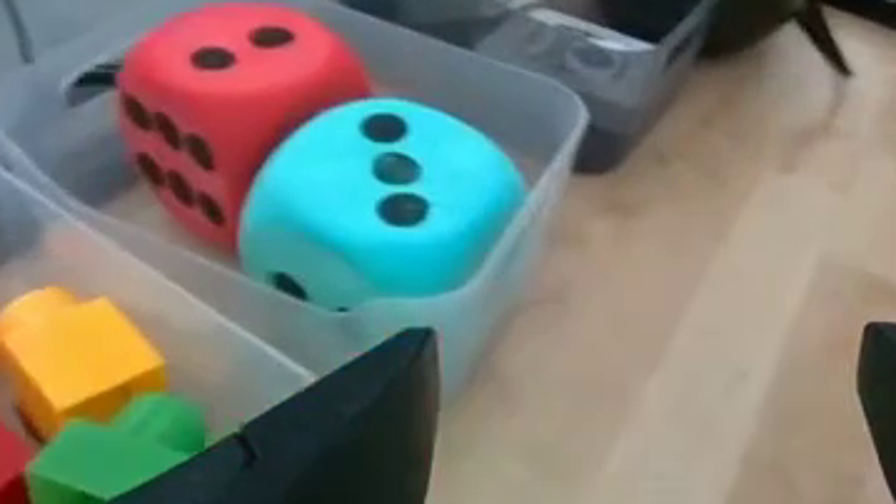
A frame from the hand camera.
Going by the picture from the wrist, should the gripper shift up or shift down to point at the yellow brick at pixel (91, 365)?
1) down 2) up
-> 1
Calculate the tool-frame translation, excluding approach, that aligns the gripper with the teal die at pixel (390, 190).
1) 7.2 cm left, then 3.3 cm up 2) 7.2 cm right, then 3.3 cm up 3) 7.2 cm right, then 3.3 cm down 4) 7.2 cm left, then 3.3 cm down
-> 4
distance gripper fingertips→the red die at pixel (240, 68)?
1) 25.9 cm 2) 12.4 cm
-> 1
